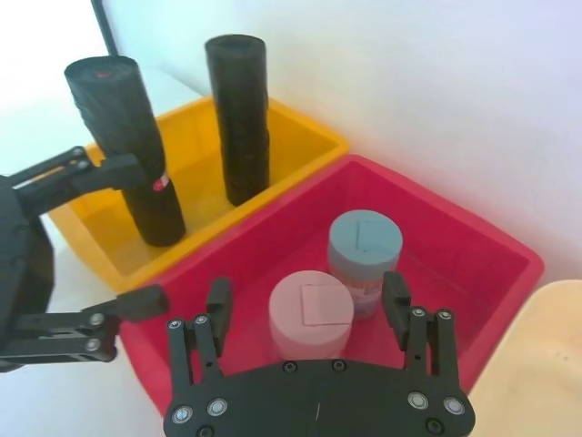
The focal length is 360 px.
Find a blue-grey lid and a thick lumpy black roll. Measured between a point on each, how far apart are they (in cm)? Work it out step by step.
Blue-grey lid: pixel (365, 248), depth ≈ 23.2 cm
Thick lumpy black roll: pixel (235, 56), depth ≈ 25.7 cm
Difference in the image plane ≈ 16.2 cm
Depth difference = 25.7 − 23.2 = 2.5 cm
Straight-line distance = √(difference in the image plane² + depth difference²) = √(16.2² + 2.5²) = 16.4 cm
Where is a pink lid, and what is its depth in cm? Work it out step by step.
Pixel: (310, 304)
Edge pixels: (269, 315), (353, 315)
Size in pixels = 353 − 269 = 84 px
Actual size ≈ 4.8 cm
Distance = focal length × actual size / size in pixels = 360 × 4.8 / 84 = 20.6 cm
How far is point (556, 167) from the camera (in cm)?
24.3
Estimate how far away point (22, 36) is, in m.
0.605
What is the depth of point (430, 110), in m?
0.296
